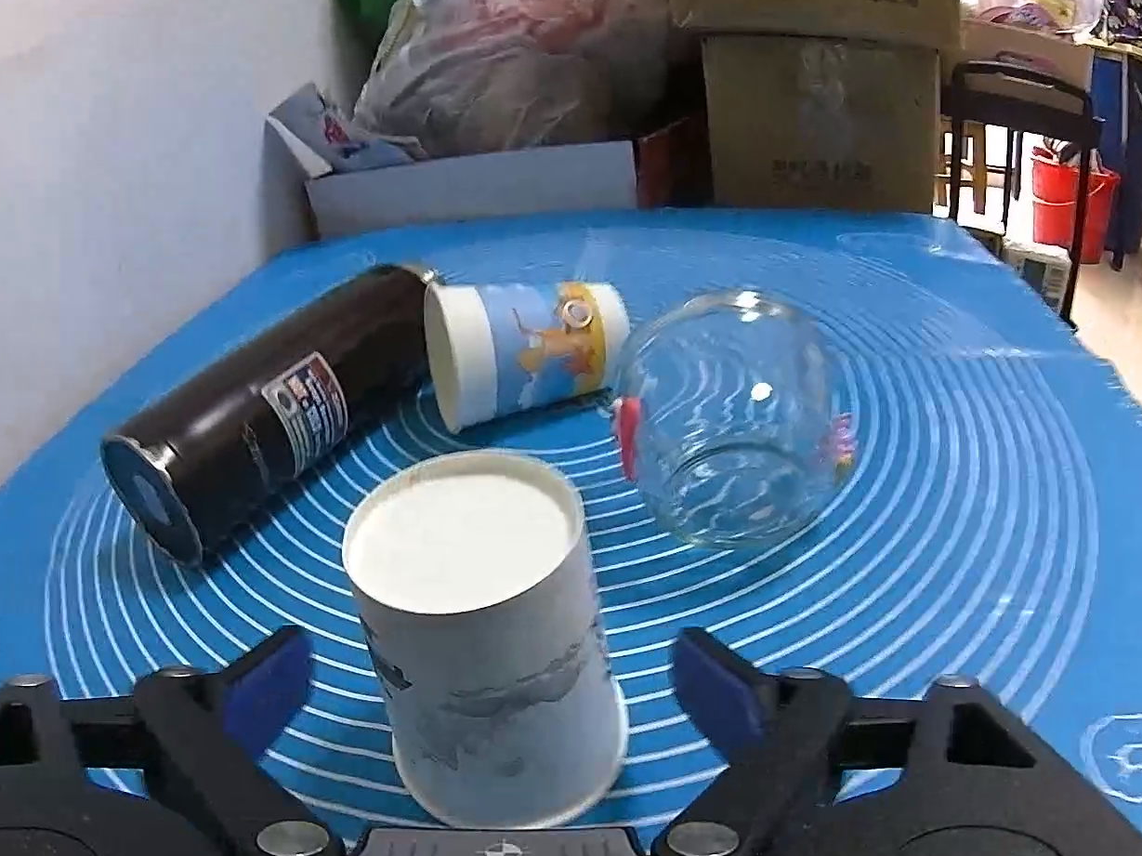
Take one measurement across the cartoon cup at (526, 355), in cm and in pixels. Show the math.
Physical span ~ 5.7 cm
Opposite edges: (526, 285), (527, 411)
Apparent span = sqrt((527 - 526)**2 + (411 - 285)**2) = 126 px
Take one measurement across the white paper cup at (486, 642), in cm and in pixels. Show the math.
Physical span ~ 4.9 cm
Opposite edges: (375, 666), (600, 619)
Apparent span = sqrt((600 - 375)**2 + (666 - 619)**2) = 230 px
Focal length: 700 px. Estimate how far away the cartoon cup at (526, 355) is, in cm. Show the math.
Depth = focal length * physical span / apparent span = 700 * 5.7 / 126 = 31.7 cm
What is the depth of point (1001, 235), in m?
0.602
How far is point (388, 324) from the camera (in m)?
0.324
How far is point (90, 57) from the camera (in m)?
0.405
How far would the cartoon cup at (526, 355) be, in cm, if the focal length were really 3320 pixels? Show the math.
Depth = focal length * physical span / apparent span = 3320 * 5.7 / 126 = 150.2 cm
